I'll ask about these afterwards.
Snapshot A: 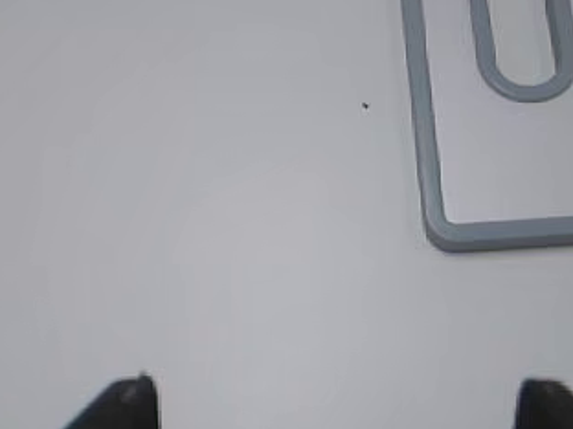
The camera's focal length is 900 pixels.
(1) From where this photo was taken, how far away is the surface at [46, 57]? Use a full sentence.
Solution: The surface at [46, 57] has a depth from the camera of 39.7 cm.
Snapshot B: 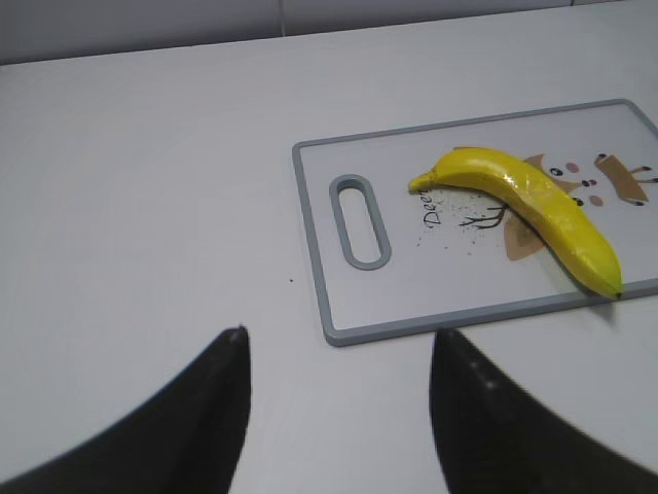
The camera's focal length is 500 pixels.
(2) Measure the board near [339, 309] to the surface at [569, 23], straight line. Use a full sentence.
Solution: distance from the board near [339, 309] to the surface at [569, 23] is roughly 51.2 cm
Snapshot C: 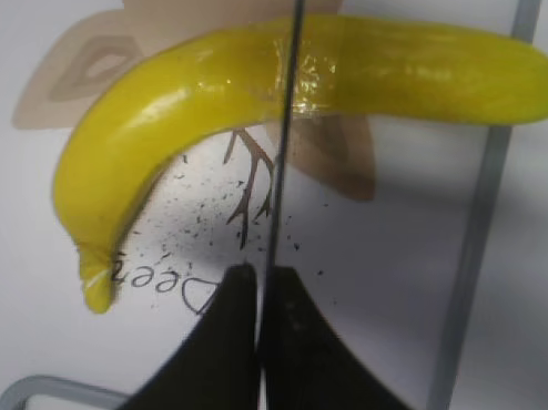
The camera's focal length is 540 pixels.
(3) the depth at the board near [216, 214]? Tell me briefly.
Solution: The camera depth at the board near [216, 214] is 20.7 cm.
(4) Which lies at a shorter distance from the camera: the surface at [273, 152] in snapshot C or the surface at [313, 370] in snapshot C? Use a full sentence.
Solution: Checking the surface at [273, 152] in snapshot C against the surface at [313, 370] in snapshot C, the one with less depth is the surface at [313, 370] in snapshot C.
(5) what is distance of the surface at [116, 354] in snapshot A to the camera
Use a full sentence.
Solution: Along the camera's viewing axis, the surface at [116, 354] in snapshot A is 34.4 cm out.
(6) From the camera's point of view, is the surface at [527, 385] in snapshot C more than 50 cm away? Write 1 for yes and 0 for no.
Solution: 0
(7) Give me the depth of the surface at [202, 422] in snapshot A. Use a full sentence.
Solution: By my estimate, the surface at [202, 422] in snapshot A is 33.1 cm from the camera.
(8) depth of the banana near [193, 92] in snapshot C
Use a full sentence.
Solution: The banana near [193, 92] in snapshot C lies at roughly 17.2 cm from the camera.
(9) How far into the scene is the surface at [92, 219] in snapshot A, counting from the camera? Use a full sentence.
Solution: Measured from the camera, the surface at [92, 219] in snapshot A is 36.6 cm away.
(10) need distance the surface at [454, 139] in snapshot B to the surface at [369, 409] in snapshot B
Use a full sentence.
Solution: The Euclidean distance from the surface at [454, 139] in snapshot B to the surface at [369, 409] in snapshot B measures 28.8 cm.
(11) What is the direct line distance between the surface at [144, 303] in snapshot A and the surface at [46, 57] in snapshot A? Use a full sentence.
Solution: distance from the surface at [144, 303] in snapshot A to the surface at [46, 57] in snapshot A is roughly 12.3 cm
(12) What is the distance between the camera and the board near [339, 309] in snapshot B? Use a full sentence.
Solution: The board near [339, 309] in snapshot B is at a depth of 38.9 cm.
